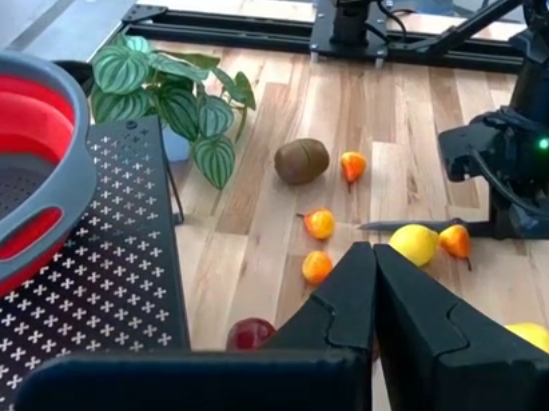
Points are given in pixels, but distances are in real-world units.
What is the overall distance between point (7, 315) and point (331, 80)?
0.53m

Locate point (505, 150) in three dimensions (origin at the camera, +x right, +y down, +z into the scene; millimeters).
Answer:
(212, -51, 372)

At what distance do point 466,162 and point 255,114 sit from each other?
1.063 ft

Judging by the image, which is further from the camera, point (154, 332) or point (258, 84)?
point (258, 84)

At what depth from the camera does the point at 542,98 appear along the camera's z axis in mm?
335

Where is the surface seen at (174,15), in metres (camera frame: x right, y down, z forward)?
(-0.172, -0.333, 0.775)

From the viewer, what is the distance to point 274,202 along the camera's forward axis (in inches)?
20.17

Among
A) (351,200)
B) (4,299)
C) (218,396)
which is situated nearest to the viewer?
(218,396)

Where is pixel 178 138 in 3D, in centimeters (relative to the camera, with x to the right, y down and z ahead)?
(-10.9, -7.9, 52.0)

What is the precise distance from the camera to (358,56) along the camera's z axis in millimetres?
687

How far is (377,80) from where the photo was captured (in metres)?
0.67

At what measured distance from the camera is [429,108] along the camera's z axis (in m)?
0.62

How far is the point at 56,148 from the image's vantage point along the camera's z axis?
0.33 meters

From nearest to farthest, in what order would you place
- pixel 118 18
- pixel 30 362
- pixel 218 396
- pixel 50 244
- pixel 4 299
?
pixel 218 396 → pixel 50 244 → pixel 30 362 → pixel 4 299 → pixel 118 18

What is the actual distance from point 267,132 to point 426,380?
545 mm

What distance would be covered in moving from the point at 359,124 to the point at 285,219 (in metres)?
0.20

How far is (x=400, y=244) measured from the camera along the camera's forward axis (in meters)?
0.43

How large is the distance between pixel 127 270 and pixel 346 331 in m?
0.26

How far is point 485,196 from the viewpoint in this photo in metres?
0.50

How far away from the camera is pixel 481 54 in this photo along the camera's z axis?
689mm

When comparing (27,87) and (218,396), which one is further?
(27,87)

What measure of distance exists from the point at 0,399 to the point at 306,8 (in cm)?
75.8

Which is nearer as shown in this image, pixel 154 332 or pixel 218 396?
pixel 218 396
